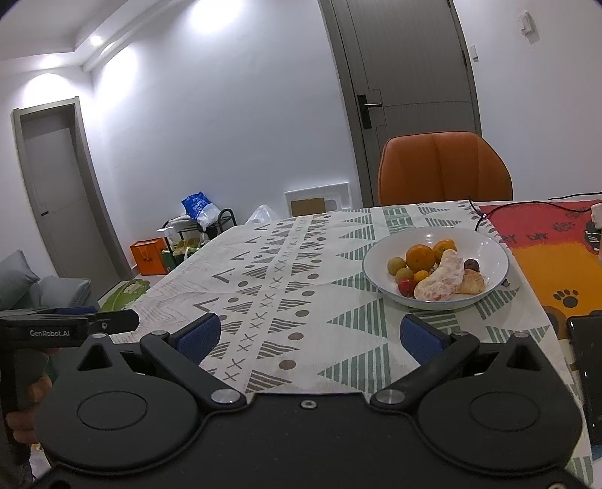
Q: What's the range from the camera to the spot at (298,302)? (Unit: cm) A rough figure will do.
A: About 40 cm from the camera.
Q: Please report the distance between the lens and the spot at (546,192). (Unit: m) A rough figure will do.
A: The spot at (546,192) sits about 0.88 m away.
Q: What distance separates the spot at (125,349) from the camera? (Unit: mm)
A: Roughly 74 mm.
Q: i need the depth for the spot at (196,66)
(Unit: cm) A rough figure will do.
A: The spot at (196,66) sits about 172 cm away.
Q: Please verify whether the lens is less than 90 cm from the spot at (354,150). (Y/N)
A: N
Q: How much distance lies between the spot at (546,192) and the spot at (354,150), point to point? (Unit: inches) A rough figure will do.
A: roughly 49 in
